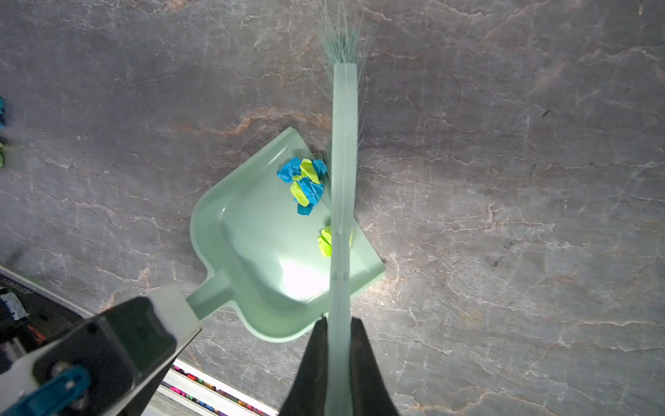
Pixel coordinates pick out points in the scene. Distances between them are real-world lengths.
Measure the spot at (211, 309) to the spot at (225, 347), straight line.
Answer: 99 mm.
Measure the spot at (596, 289) to the spot at (428, 129), straight line.
Answer: 181 mm.
Measure the spot at (135, 233) to the spot at (508, 195), straight line.
Answer: 367 mm.
depth of the spot at (508, 195)
Answer: 186 mm.
